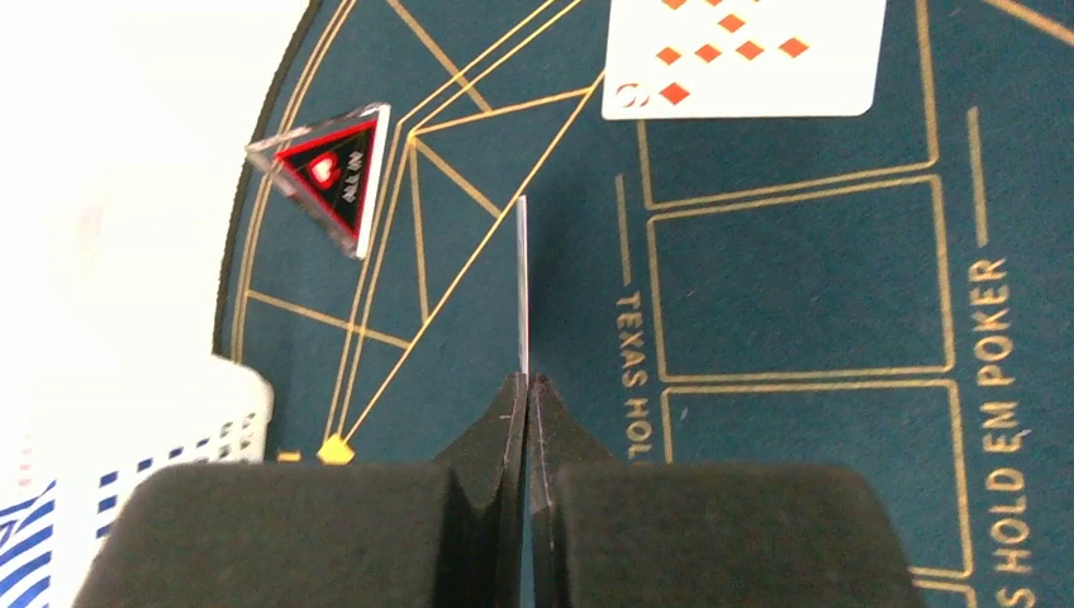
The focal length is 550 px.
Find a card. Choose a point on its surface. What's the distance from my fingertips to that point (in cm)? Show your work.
Where the fingertips would meet: pixel (531, 378), depth ≈ 14.9 cm
Card: pixel (709, 57), depth ≈ 18.9 cm
Forward = object depth − fingertip depth = 18.9 − 14.9 = 4.0 cm
Right of the fingertips ≈ 6.2 cm
Down from the fingertips ≈ -10.7 cm
Total distance = √(forward² + right² + down²) = √(4.0² + 6.2² + (-10.7)²) = 13.0 cm
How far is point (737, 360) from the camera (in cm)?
18.8
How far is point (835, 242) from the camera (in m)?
0.175
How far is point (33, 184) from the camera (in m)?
0.357
